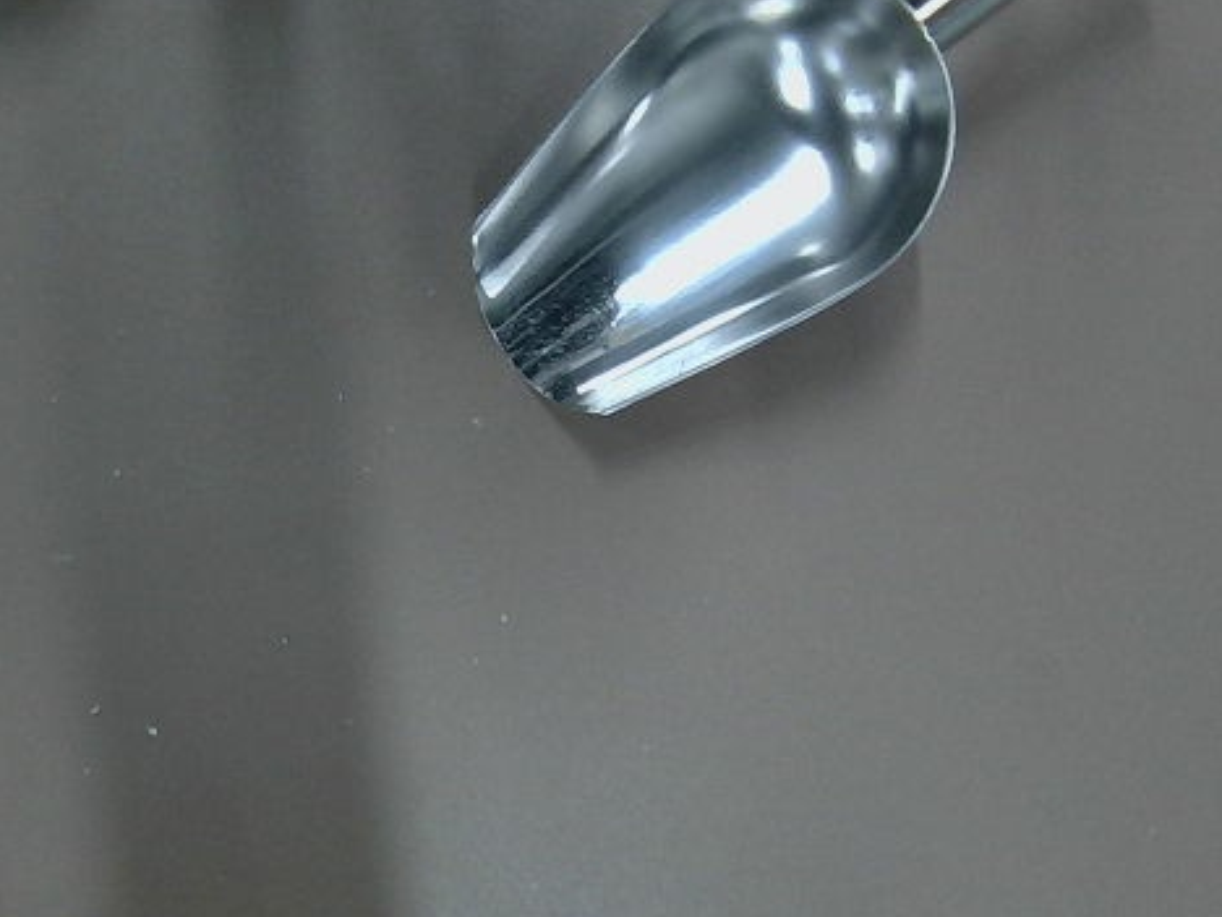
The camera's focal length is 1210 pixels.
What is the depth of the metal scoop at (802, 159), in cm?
34.8
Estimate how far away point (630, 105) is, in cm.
35.2
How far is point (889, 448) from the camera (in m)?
0.384
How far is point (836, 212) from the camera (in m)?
0.350
